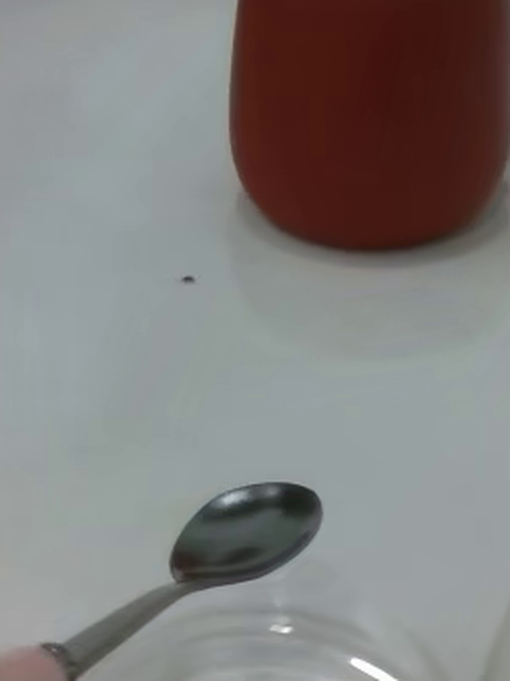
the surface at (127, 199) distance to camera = 0.423 m
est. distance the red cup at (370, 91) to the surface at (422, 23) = 0.024 m
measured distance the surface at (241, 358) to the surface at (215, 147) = 0.132 m
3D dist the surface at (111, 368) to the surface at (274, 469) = 0.062 m
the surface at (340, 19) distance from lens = 0.341 m
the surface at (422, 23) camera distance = 0.341 m
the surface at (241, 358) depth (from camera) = 0.346 m
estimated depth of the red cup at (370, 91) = 0.352 m
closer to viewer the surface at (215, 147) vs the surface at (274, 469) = the surface at (274, 469)
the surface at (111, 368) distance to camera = 0.343 m
